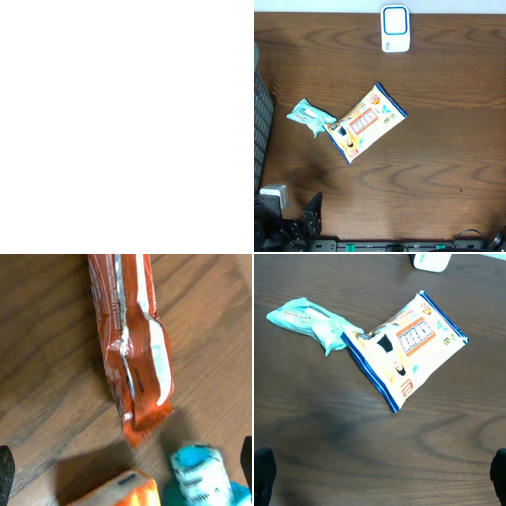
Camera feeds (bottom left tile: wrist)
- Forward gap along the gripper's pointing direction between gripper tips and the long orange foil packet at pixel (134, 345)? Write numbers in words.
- two inches
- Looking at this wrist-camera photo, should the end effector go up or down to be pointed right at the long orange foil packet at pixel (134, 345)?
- up
